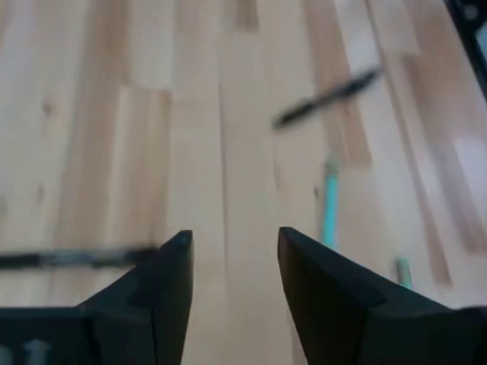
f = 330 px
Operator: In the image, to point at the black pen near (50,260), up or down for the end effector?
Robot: down
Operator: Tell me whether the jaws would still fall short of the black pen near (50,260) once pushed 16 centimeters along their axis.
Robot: no
